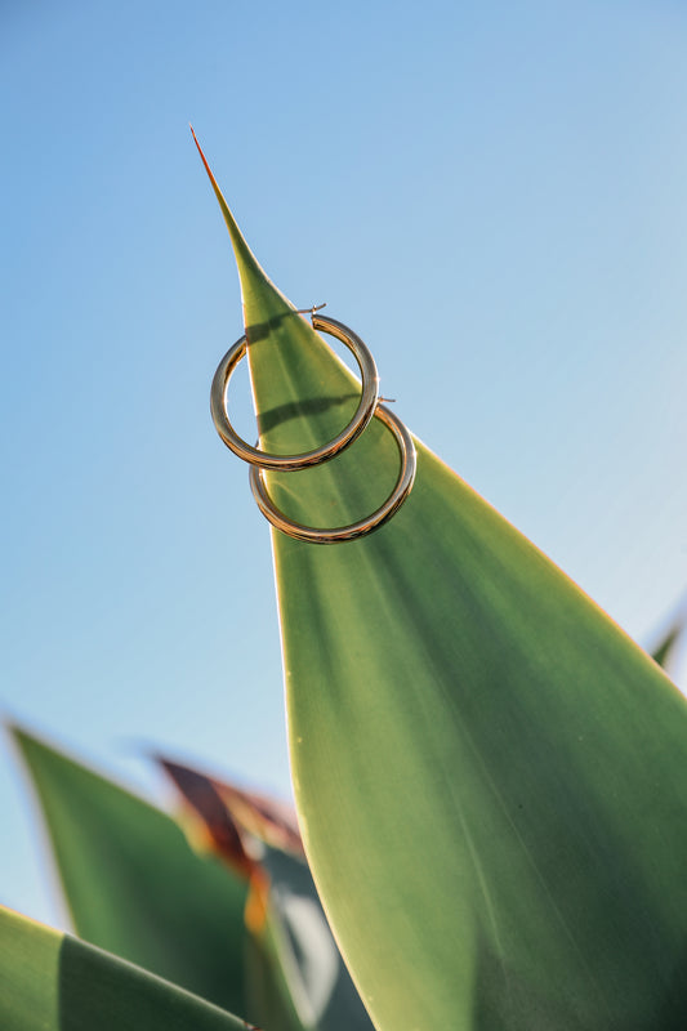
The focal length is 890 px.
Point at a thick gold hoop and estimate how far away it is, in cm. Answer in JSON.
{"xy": [317, 451], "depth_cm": 17.3}
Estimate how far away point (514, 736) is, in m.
0.167
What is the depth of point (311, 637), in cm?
17.5
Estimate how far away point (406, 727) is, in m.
0.170
